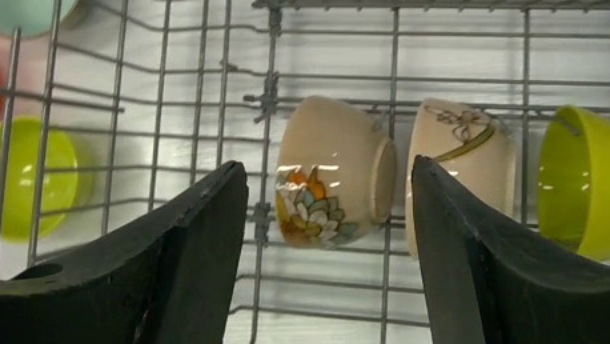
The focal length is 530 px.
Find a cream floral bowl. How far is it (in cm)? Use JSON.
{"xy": [318, 162], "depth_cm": 34.2}
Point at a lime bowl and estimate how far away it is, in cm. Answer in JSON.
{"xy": [593, 178], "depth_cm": 31.2}
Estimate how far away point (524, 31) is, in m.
0.45
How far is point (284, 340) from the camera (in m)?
0.46
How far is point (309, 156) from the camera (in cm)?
34.4
